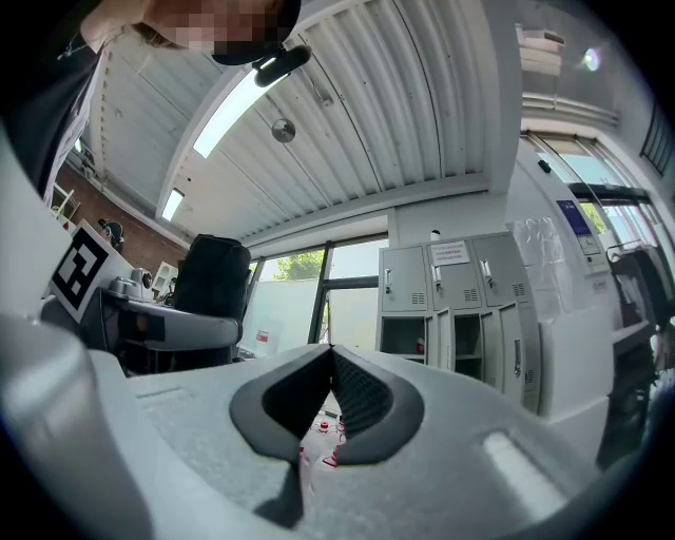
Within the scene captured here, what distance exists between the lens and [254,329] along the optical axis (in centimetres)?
243.9

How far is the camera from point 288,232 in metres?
2.489

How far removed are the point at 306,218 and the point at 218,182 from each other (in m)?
1.435

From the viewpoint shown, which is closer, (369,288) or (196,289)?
(196,289)

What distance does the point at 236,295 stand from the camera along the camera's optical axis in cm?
13.8

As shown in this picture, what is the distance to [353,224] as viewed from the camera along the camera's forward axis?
1.985 meters

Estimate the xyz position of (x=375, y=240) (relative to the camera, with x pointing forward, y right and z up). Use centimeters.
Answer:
(209.9, 54.5, 35.8)

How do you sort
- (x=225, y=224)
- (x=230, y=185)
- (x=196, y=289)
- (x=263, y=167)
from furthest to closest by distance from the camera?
1. (x=225, y=224)
2. (x=230, y=185)
3. (x=263, y=167)
4. (x=196, y=289)

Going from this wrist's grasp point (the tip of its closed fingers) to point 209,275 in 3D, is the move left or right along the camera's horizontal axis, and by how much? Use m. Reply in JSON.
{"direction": "left", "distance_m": 0.104}

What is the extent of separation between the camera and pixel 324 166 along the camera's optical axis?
161.9 centimetres

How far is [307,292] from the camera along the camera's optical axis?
7.343 feet

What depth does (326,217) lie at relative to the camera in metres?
2.098

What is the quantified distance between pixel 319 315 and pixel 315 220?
1282 millimetres

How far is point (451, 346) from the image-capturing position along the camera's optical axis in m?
0.484

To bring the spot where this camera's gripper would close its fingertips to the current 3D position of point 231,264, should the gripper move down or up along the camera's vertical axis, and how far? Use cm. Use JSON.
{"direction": "up", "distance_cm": 5.6}

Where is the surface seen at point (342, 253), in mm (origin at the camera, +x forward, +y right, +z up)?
(2292, 96, 200)

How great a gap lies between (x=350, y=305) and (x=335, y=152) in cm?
173.3

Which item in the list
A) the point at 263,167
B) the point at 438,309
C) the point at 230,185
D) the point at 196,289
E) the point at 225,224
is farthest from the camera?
the point at 225,224

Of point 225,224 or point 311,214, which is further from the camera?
point 225,224

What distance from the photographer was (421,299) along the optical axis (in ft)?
2.709

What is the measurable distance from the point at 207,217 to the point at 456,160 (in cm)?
404.3

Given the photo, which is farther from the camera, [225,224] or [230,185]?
[225,224]

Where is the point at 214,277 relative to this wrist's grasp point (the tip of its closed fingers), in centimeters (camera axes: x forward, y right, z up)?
(1.4, -10.0, 4.4)

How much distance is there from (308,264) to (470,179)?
2.415 metres

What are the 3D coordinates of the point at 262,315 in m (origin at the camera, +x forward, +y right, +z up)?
(2.481, -1.234, -0.815)

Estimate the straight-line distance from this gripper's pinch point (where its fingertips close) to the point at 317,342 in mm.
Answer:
1871

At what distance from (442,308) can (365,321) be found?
1.099 meters
